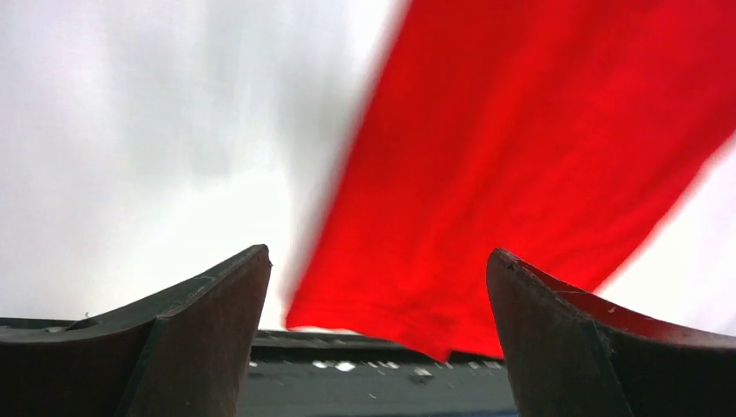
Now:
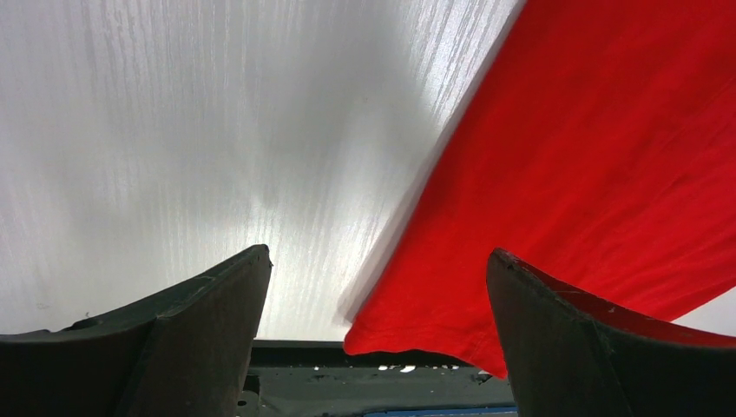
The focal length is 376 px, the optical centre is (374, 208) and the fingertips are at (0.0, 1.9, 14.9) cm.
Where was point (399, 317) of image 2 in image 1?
[335, 290]
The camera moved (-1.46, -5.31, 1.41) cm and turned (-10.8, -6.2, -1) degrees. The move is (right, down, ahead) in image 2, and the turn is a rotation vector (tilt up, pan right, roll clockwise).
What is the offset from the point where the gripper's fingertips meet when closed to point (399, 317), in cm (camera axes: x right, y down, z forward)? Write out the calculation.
Match in image 1: (335, 290)
Lens distortion: small
Corrected for the turn = (335, 290) rotated by (10.8, 6.2, 1) degrees = (376, 217)
Shift in y = 217 - 317 = -100 px
Pixels from centre = 217 - 208 = 9 px
Depth = (focal length * move down - pixels from centre * move ahead) / shift = (376 * (-5.31) - 9 * 1.41) / (-100) = (-1996.56 - 12.69) / (-100) = -2009.25 / (-100) = 20.1 cm
Right of the camera = (x - centre x) * depth / focal length = (399 - 374) * 20.1 / 376 = 1.3 cm
Down from the camera = (y - centre y) * depth / focal length = (317 - 208) * 20.1 / 376 = 5.8 cm
From the fingertips = (right, down, depth) - fingertips = (1.3, 5.8, 20.1) - (0.0, 1.9, 14.9) = (1.3, 3.9, 5.2) cm
Between the fingers? no
